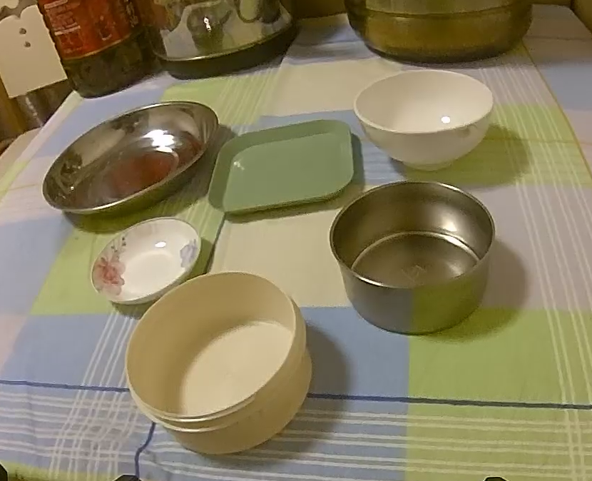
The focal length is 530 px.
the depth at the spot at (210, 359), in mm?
373 mm.
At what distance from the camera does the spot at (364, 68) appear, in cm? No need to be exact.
69 cm from the camera.
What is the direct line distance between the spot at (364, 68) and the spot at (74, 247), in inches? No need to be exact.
About 17 in, straight-line.
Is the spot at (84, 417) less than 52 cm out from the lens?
yes
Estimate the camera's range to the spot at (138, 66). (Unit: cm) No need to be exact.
Roughly 83 cm.
